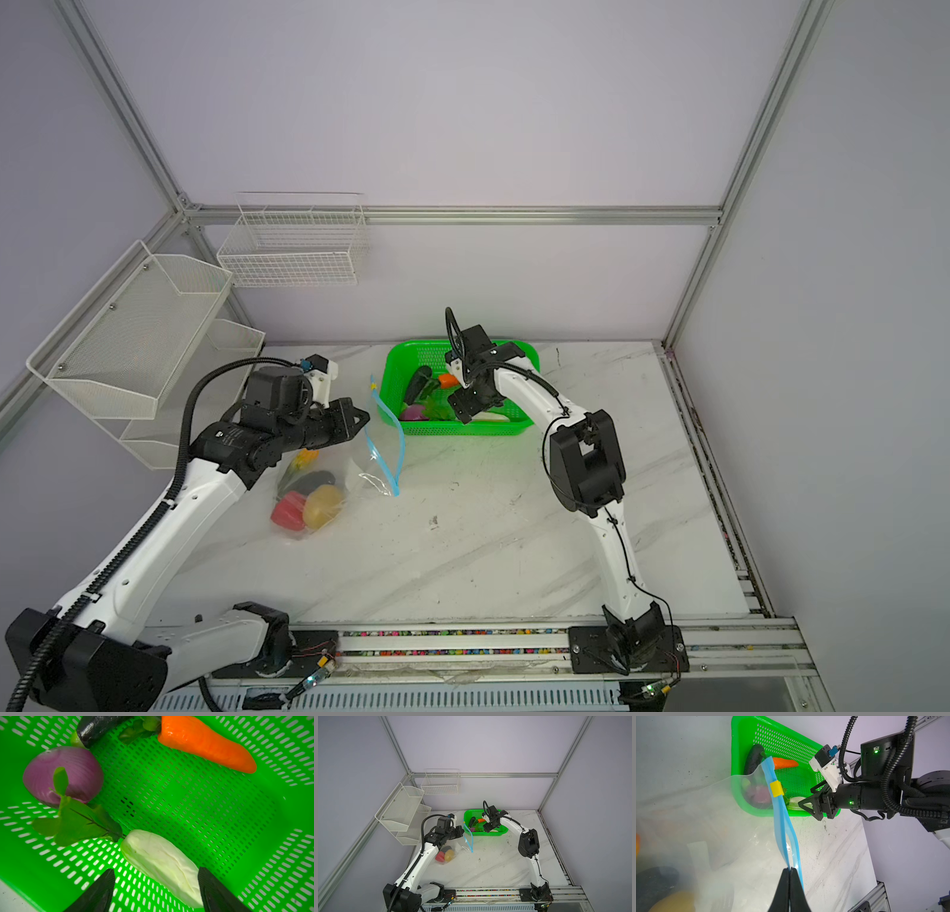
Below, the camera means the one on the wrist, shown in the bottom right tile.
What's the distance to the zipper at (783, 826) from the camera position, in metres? 0.113
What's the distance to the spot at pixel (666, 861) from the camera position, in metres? 0.219
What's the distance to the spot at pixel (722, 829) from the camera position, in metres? 0.282
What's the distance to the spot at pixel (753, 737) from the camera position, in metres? 0.316
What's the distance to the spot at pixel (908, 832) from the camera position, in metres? 0.564
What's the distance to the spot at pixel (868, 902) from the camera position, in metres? 0.526
